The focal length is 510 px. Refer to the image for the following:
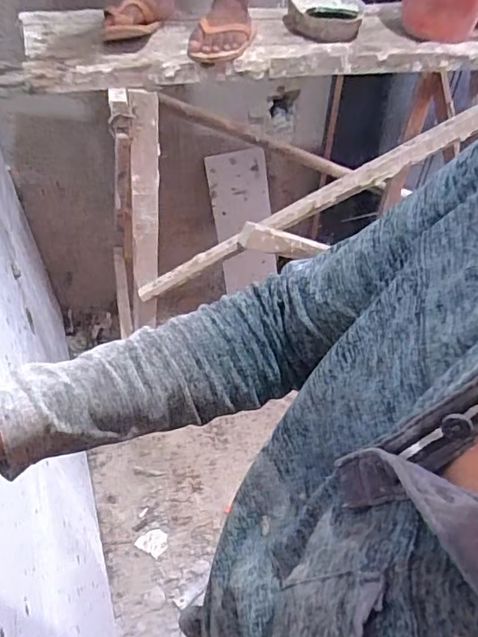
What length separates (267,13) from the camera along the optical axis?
4.426 ft

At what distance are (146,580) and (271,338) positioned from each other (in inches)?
47.73

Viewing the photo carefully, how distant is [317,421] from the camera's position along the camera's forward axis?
315mm

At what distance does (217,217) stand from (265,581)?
5.547 ft

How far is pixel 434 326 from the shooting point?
244mm

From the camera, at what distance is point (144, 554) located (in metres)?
1.385

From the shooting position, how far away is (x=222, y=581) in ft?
1.236

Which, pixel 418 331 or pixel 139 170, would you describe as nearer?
pixel 418 331

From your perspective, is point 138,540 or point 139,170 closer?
point 139,170

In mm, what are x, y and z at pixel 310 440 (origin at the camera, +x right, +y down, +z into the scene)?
(47, 80, 324)

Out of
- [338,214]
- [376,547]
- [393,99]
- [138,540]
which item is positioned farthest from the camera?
[338,214]

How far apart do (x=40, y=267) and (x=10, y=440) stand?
4.760 feet

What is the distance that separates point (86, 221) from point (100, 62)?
30.88 inches

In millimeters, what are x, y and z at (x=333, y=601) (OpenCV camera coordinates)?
(43, 127, 215)

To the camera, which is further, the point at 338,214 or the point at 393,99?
the point at 338,214

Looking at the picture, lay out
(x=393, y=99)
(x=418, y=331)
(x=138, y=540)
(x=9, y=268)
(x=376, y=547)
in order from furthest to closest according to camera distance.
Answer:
(x=393, y=99), (x=138, y=540), (x=9, y=268), (x=418, y=331), (x=376, y=547)

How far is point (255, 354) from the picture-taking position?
39.0 cm

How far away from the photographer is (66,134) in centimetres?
161.9

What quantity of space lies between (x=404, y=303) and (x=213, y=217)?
1690 mm

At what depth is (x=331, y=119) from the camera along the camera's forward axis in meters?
1.811

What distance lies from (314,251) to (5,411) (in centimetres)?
114.8

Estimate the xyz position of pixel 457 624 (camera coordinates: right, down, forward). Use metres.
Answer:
(0.075, 0.104, 0.161)

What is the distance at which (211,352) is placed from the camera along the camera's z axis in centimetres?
37.5
